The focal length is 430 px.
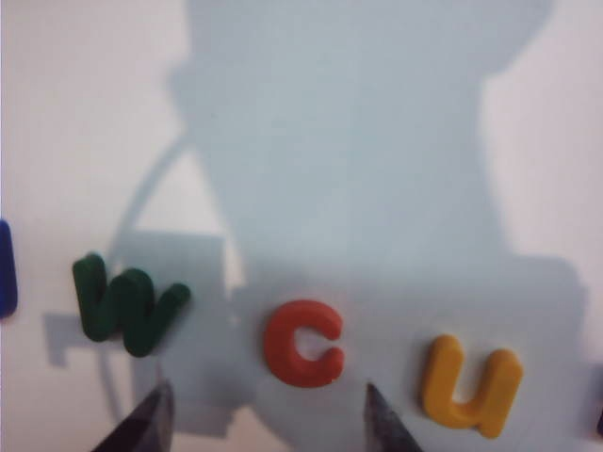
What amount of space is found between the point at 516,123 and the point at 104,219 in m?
0.109

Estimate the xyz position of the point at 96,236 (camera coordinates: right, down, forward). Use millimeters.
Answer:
(-59, 3, 121)

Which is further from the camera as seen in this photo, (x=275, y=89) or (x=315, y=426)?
(x=315, y=426)

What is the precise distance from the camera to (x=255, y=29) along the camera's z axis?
10.2 centimetres

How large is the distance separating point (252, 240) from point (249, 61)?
1.77 inches

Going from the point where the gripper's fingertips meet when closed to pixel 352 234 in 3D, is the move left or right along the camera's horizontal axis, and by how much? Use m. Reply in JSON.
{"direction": "right", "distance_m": 0.021}

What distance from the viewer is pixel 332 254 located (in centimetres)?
11.3

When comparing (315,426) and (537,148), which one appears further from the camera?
(315,426)

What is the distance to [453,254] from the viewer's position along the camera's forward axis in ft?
0.355

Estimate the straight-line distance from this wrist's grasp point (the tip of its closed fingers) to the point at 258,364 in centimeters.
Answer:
2.8

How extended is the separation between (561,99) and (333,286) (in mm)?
70

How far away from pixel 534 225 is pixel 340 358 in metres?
0.060

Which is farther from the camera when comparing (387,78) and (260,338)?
(260,338)

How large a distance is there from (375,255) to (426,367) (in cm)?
3.4

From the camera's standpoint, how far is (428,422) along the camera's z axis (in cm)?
12.0

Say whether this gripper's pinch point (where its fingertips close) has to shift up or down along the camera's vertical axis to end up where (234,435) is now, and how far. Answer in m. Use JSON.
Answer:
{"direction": "down", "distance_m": 0.027}

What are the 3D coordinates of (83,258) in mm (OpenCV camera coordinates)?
(-63, 10, 121)

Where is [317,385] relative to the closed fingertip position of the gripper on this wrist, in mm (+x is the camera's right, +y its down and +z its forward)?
(12, 7, 22)

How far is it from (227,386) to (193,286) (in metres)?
0.032

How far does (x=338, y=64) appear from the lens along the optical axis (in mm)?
101

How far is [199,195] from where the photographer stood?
0.374 ft

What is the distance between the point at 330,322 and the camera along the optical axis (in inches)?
4.46

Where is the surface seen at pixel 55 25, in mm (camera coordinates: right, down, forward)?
(-64, -50, 108)

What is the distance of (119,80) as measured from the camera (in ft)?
0.359

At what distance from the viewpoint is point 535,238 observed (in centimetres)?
10.4
